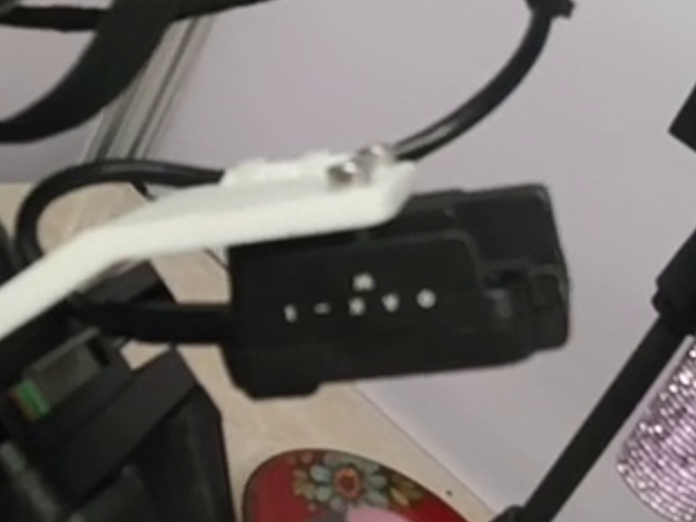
(1) does the surface at 70,259 sit closer to the lens than the surface at 404,447 does
Format: JSON
Solution: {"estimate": true}
(2) The surface at 391,128 — depth? Measure in meters. Round it. Format: JSON
Solution: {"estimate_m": 0.72}
(3) What's the straight distance from the surface at 391,128 over to the surface at 70,259? Measure in meters. Round it. Format: JSON
Solution: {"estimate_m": 0.56}
(4) Depth estimate for the surface at 70,346, please. Measure in meters. Round it. Format: JSON
Solution: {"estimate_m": 0.20}
(5) Depth estimate for the surface at 70,337, please. Measure in meters. Round it. Format: JSON
Solution: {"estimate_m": 0.20}
(6) which is nearer, the surface at 197,451 or the surface at 25,76
Format: JSON
Solution: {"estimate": "surface at 197,451"}
